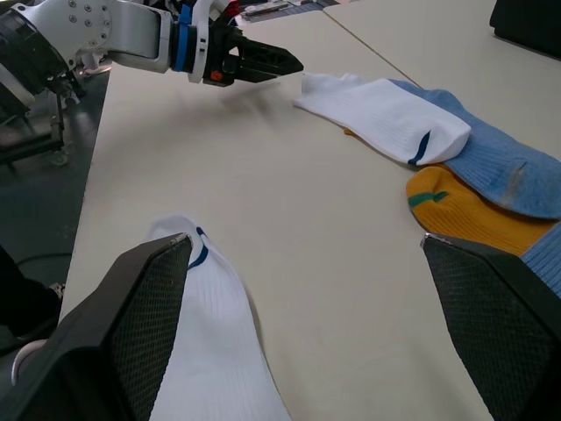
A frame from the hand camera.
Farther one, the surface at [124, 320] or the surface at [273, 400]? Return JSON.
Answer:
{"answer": "surface at [273, 400]"}
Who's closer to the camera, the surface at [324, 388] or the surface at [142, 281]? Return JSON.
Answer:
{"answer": "surface at [142, 281]"}
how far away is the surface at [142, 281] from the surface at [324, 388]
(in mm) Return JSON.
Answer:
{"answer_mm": 153}
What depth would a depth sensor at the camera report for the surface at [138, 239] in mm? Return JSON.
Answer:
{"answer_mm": 277}
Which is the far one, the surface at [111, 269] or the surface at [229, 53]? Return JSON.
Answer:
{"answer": "surface at [229, 53]"}
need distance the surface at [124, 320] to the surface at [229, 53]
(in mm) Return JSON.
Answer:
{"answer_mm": 362}
